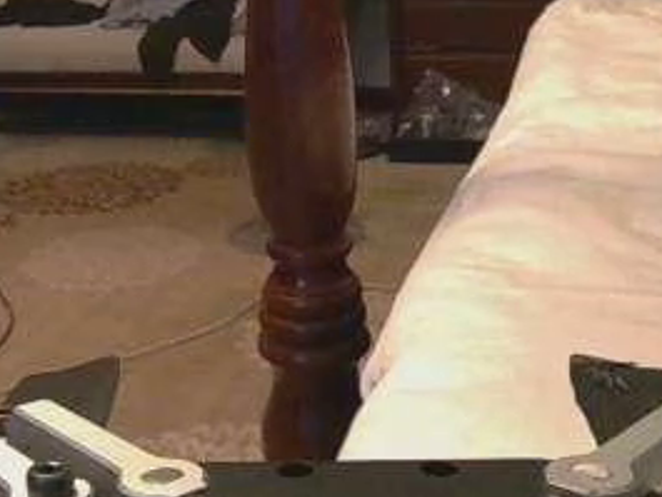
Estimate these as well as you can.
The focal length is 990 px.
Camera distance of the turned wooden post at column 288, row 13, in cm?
approx. 80.1 cm

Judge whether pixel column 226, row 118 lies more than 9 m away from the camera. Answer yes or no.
no

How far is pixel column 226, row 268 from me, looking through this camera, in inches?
approx. 93.3 in

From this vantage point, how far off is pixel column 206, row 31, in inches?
approx. 130.4 in

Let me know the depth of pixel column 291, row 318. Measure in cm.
approx. 89.2 cm

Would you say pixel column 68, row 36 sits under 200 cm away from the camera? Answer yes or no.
no

